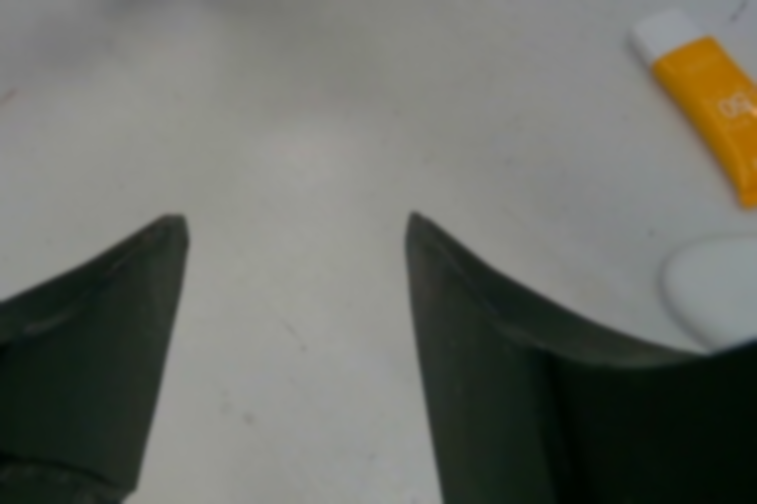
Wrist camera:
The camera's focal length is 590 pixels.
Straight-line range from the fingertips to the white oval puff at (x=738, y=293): 0.24 m.
